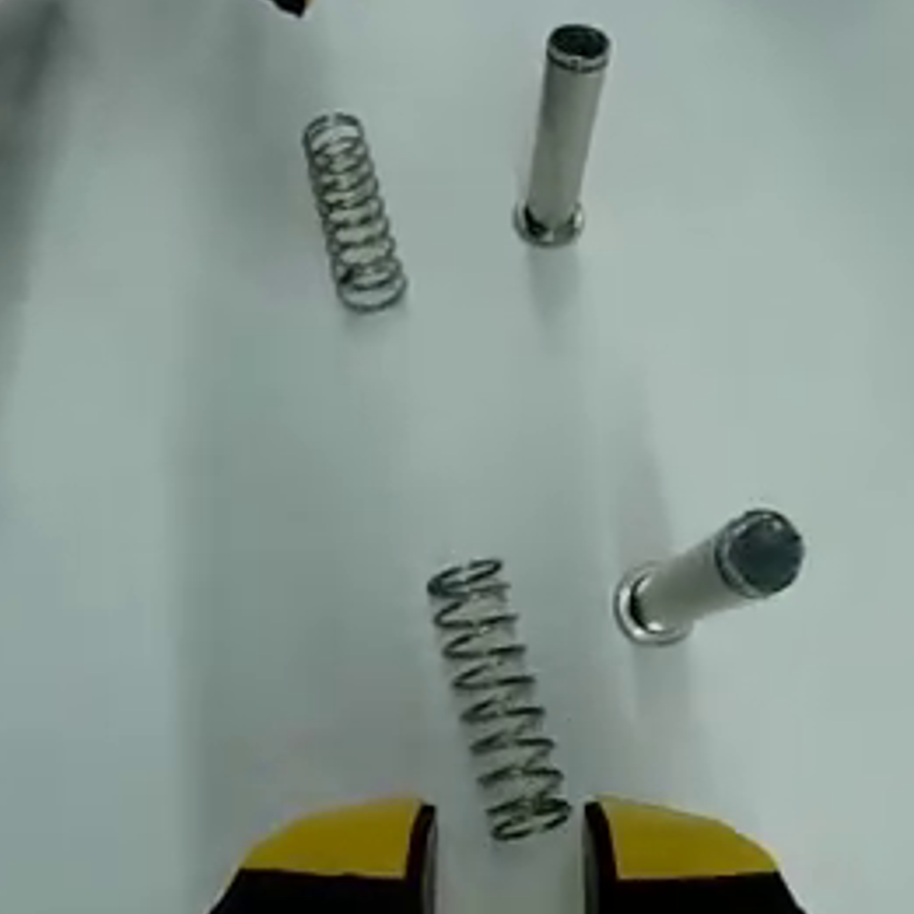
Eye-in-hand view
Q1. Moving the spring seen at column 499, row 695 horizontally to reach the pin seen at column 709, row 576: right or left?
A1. right

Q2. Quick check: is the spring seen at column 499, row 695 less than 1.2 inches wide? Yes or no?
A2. yes

